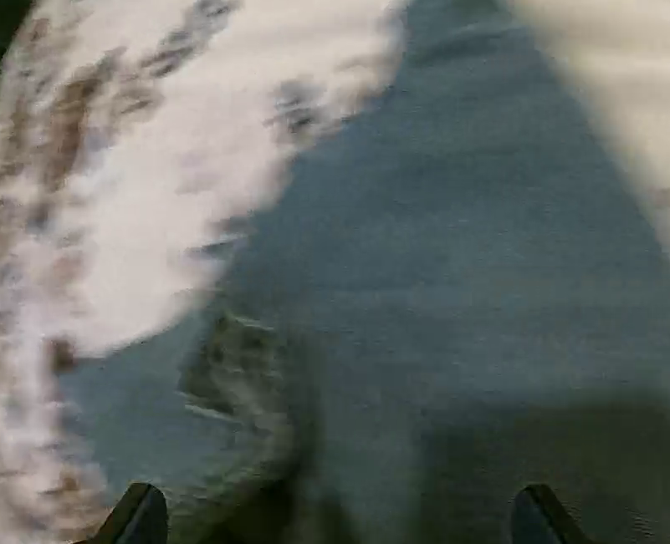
| depth at the spot at (x=496, y=348) | 6.9 inches |
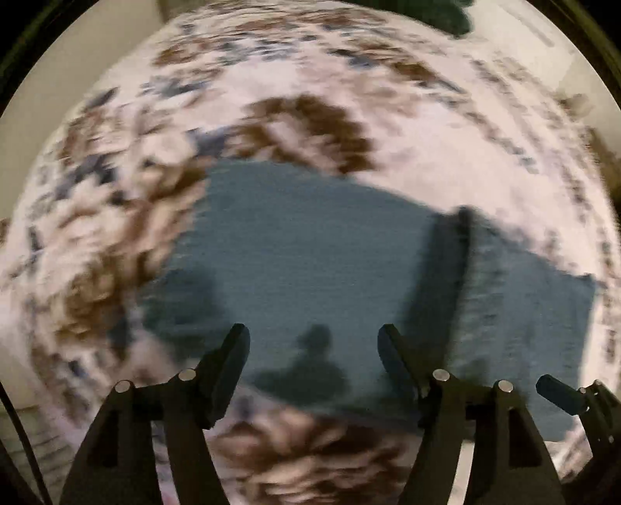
| depth at the spot at (x=129, y=198) | 7.3 inches |
